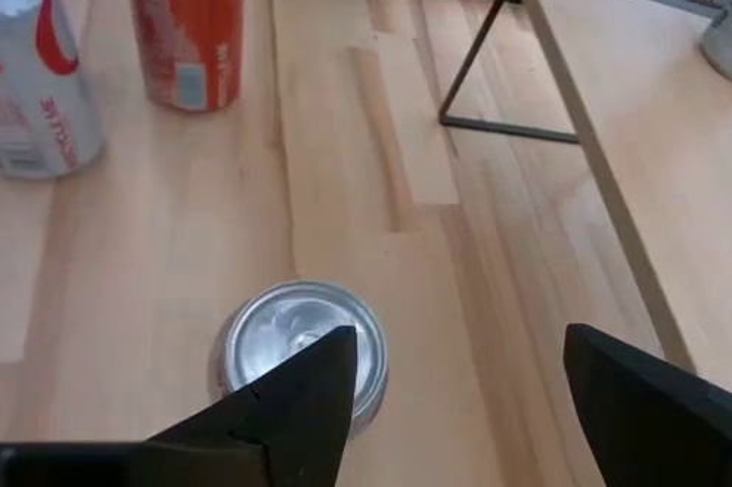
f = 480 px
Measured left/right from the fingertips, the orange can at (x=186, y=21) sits 14.9 cm to the left.
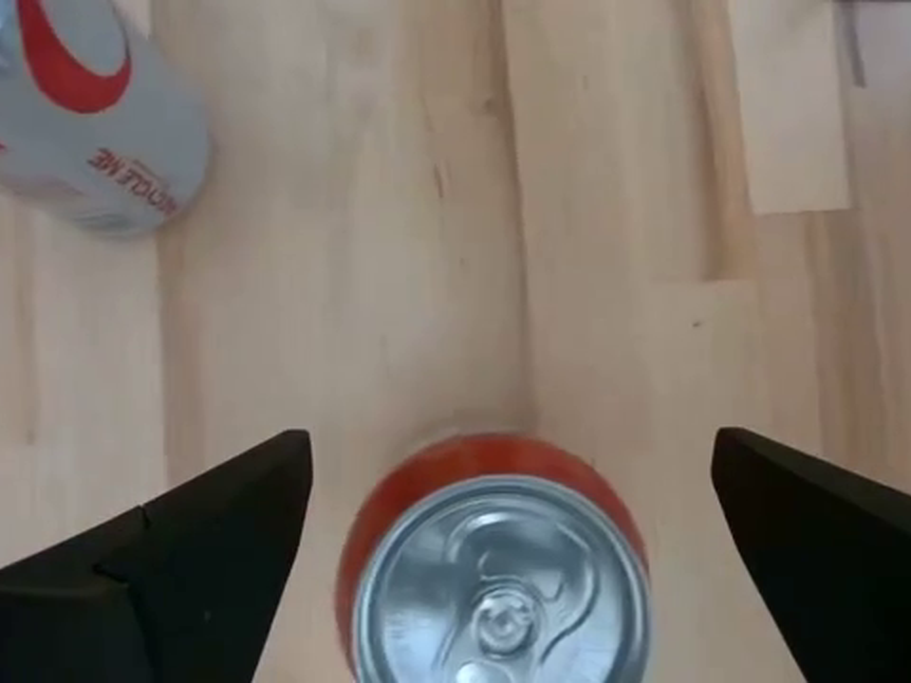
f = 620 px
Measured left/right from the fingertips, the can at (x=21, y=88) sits 10.8 cm to the left.
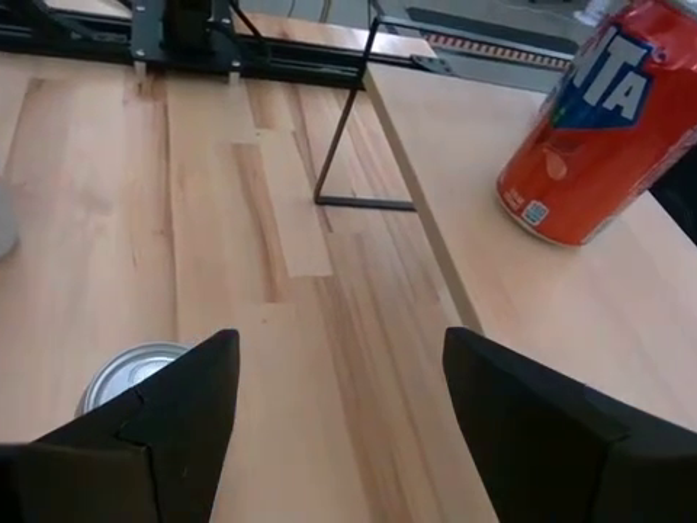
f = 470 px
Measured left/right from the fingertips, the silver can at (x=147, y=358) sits 7.6 cm to the left.
